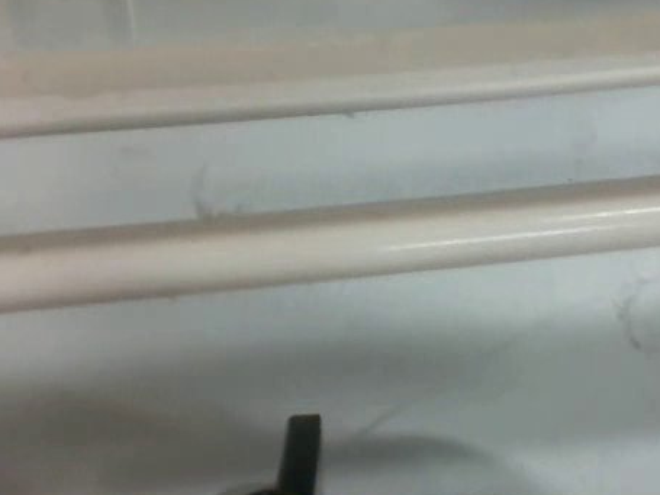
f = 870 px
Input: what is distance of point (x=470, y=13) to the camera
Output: Close to 418 millimetres.
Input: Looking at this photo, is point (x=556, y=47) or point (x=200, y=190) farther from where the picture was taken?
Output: Farther: point (x=200, y=190)
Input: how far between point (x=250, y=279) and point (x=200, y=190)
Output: Somewhere around 145 millimetres.
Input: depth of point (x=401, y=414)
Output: The camera is 346 millimetres from point (x=401, y=414).
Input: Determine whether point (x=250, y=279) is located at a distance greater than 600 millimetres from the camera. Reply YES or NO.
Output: NO
